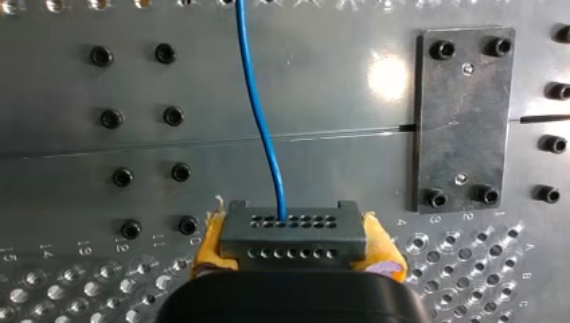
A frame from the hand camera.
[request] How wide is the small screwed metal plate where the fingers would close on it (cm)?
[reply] 5.2 cm.
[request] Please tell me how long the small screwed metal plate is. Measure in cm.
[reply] 10.0 cm.
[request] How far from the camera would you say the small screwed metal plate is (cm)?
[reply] 22.0 cm.
